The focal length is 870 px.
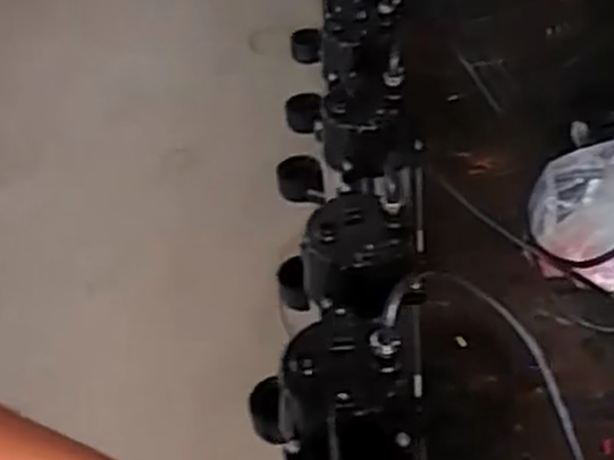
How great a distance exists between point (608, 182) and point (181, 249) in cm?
163.6

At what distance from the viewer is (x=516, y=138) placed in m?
1.108

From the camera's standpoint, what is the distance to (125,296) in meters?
2.440

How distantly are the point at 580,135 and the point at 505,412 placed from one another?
39.1 centimetres

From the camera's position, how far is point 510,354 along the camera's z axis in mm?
858

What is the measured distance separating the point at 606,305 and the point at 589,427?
0.163 m

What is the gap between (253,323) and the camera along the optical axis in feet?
7.754

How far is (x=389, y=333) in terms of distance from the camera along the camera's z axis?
583 mm

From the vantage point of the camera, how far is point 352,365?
2.014 ft

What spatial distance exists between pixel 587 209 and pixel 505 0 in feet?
2.102

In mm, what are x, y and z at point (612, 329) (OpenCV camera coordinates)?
(309, 99, 873)

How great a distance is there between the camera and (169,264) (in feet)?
7.947

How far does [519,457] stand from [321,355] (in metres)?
0.275

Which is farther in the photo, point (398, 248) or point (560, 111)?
point (560, 111)

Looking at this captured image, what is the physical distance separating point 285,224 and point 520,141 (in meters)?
1.297

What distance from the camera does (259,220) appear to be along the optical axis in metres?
2.359

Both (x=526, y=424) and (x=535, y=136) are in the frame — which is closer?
(x=526, y=424)

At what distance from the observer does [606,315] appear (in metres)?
0.914

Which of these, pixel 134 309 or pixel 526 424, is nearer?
pixel 526 424

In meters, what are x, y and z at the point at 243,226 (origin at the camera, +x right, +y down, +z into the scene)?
(-0.169, -0.014, 2.370)

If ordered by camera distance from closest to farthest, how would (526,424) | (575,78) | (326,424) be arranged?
1. (326,424)
2. (526,424)
3. (575,78)

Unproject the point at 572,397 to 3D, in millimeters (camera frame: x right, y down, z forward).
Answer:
(257, 161, 842)

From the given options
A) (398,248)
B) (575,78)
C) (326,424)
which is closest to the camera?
(326,424)
